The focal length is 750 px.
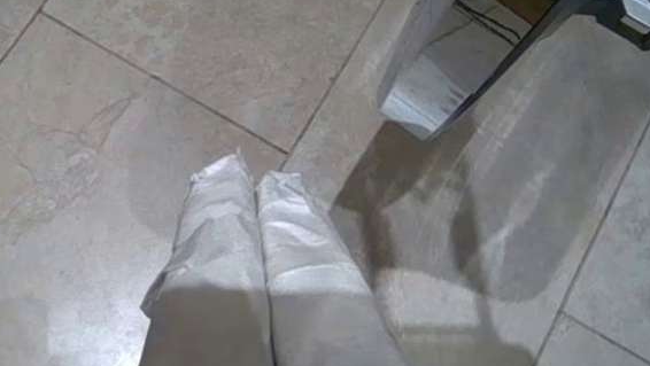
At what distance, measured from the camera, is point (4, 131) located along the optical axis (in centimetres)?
77.7

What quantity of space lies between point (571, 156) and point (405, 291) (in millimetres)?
253

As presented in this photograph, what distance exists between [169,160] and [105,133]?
0.254ft

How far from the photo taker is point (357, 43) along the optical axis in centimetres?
89.4

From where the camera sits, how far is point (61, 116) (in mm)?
796

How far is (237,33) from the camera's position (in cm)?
86.8

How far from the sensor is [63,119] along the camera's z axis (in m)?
0.795

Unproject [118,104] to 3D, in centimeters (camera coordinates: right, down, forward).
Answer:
(-23.1, -8.8, 81.4)

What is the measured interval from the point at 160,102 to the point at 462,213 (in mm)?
355

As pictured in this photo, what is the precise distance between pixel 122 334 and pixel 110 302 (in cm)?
3.6

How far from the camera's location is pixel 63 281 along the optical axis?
2.432ft

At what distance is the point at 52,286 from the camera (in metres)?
0.737

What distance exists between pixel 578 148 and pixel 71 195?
570 millimetres

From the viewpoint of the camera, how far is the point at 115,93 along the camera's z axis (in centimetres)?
81.7

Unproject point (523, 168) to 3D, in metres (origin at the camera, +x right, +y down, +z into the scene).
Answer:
(0.214, -0.015, 0.889)

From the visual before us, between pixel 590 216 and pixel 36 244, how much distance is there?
60.7 cm

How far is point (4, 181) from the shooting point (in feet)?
2.492

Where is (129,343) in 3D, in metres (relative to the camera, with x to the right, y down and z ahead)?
(-0.202, 0.165, 0.740)
